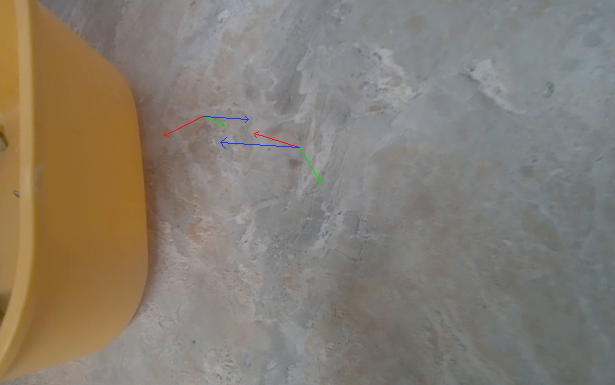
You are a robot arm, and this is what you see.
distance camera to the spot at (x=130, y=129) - 168 mm
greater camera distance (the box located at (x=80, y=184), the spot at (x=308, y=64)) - the spot at (x=308, y=64)
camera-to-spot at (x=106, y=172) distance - 141 mm
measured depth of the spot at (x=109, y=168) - 143 mm
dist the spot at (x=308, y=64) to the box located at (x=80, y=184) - 104 mm
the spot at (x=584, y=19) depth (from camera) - 130 mm
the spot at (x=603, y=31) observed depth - 127 mm
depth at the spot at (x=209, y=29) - 184 mm
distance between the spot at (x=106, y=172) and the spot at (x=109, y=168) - 3 mm
